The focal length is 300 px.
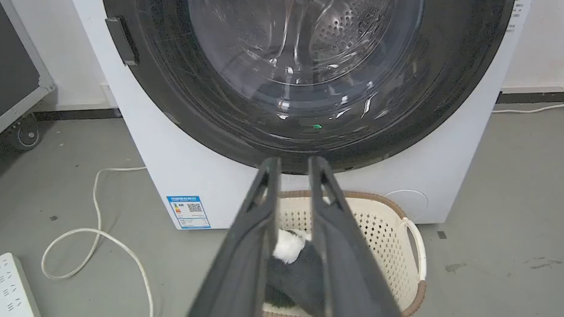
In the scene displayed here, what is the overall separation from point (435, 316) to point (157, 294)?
0.54 meters

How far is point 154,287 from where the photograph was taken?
2.072 feet

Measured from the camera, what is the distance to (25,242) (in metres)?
0.77

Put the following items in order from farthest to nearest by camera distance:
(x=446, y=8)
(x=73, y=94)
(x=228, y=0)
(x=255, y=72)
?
1. (x=73, y=94)
2. (x=255, y=72)
3. (x=228, y=0)
4. (x=446, y=8)

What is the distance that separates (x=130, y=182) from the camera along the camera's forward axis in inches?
35.29

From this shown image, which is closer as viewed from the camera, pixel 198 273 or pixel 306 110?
pixel 306 110

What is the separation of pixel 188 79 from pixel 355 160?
280 millimetres

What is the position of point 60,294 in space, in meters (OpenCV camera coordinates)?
(-0.464, 0.286, 0.646)

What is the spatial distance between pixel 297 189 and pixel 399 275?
237 millimetres

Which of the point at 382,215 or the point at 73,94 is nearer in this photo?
the point at 382,215

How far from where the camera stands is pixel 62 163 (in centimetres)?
101.1

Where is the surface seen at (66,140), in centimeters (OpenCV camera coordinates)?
(-78.0, -6.6, 111.4)

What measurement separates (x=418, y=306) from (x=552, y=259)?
0.43 metres

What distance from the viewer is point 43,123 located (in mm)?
1231

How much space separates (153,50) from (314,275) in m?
0.42

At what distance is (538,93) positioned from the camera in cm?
96.5

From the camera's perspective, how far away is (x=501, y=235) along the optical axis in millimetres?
636

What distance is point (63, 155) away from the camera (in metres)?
1.04

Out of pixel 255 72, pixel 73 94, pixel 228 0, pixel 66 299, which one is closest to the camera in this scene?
pixel 228 0

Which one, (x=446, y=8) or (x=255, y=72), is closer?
(x=446, y=8)

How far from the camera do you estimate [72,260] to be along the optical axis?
2.320ft

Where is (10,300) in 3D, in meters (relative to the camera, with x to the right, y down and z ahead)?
(-0.550, 0.287, 0.617)

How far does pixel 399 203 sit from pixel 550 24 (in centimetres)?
81.9
